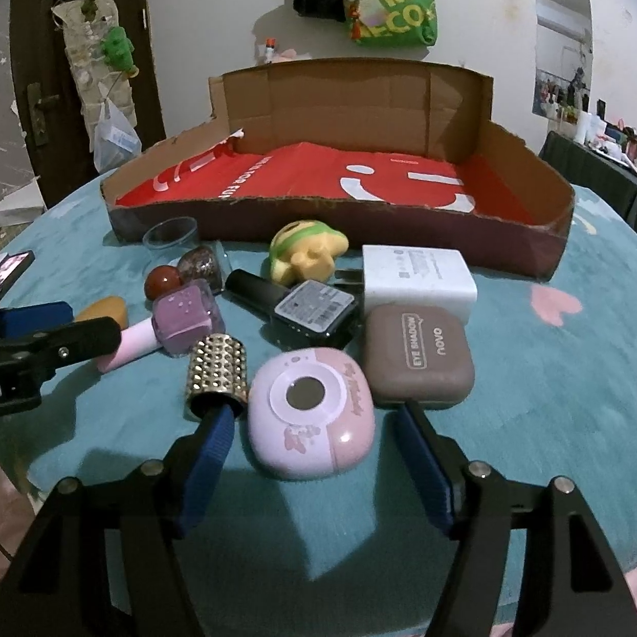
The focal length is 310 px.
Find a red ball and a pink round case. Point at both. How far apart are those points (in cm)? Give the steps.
Red ball: at (162, 280), depth: about 16.8 cm
Pink round case: at (310, 420), depth: about 9.8 cm
Gap in the image plane: about 10.5 cm
Depth gap = 16.8 - 9.8 = 7.0 cm
Straight-line distance = sqrt(gap in the image plane^2 + depth gap^2) = sqrt(10.5^2 + 7.0^2) = 12.6 cm
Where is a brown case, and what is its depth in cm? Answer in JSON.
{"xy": [415, 349], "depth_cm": 12.3}
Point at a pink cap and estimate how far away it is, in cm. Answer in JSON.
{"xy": [139, 339], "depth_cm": 14.5}
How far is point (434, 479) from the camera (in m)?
0.072
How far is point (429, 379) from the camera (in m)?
0.113
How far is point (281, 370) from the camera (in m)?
0.114
